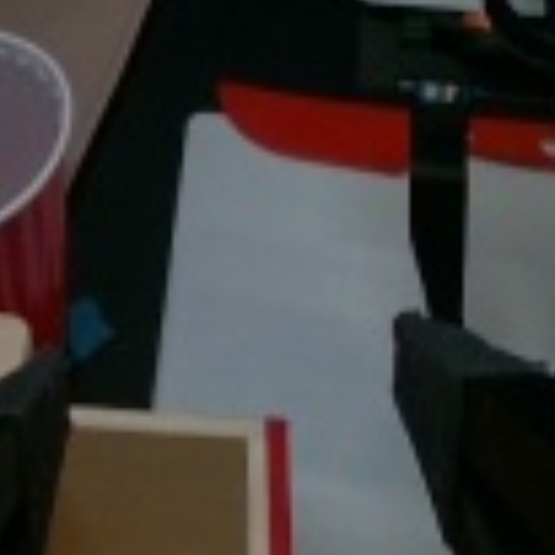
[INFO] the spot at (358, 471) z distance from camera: 32.5 centimeters
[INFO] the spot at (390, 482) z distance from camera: 32.4 centimeters
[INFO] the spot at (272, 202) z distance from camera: 40.7 centimeters
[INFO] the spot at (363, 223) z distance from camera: 40.0 centimeters
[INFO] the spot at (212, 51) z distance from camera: 47.8 centimeters
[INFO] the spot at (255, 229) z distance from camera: 39.5 centimeters
